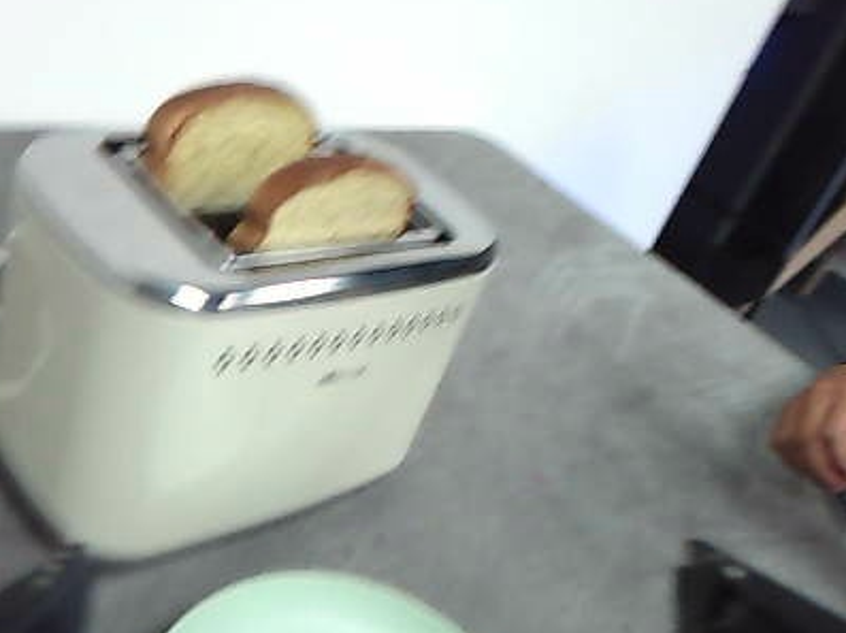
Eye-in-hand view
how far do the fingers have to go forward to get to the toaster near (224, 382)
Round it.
approx. 30 cm

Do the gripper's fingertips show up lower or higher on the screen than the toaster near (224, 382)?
lower

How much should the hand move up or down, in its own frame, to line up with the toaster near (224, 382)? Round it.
9 cm down

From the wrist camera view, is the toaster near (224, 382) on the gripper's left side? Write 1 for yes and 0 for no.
1

